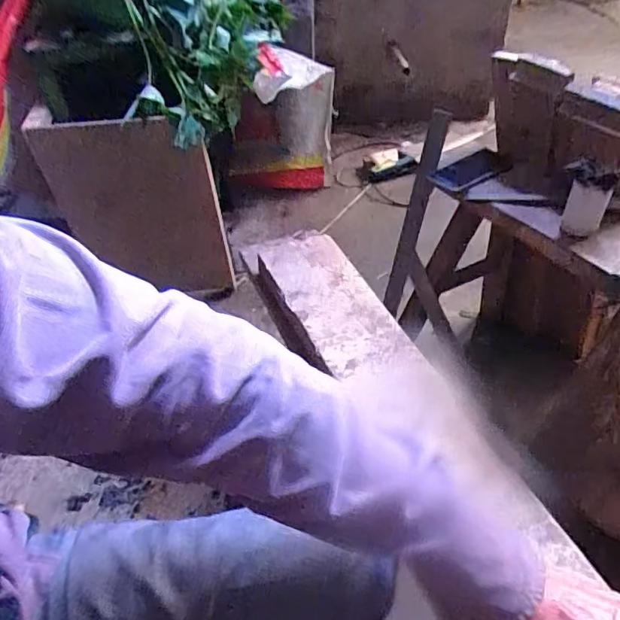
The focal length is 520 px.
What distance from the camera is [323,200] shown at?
5.542 feet

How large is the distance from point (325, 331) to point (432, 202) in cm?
131.2

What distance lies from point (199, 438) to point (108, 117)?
0.991 metres

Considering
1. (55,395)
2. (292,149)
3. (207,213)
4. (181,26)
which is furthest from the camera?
(292,149)

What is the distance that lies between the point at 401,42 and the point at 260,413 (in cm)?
187.8

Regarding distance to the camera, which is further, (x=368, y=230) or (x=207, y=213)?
(x=368, y=230)

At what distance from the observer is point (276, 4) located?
1.171 m

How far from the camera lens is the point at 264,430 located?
315mm

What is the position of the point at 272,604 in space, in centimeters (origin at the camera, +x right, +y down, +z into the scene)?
(-3.2, 25.2, 44.6)

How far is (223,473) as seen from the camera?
12.92 inches

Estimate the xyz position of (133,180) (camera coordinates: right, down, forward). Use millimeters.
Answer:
(-393, -287, 1160)

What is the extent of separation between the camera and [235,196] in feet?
5.661

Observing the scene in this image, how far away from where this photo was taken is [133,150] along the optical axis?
1120 mm

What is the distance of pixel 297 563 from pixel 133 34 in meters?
1.025

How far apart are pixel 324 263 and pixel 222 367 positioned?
416 millimetres

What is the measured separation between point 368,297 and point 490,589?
373mm

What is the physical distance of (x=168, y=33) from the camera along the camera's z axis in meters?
1.013

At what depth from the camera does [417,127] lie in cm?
198.6

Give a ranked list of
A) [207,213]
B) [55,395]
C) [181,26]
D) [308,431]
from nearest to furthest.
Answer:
[55,395] → [308,431] → [181,26] → [207,213]

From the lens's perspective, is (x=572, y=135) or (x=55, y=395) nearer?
(x=55, y=395)

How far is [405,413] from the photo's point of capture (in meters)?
0.530

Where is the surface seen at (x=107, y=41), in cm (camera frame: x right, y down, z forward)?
(-41.1, -54.5, 105.6)

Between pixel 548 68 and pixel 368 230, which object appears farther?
pixel 368 230
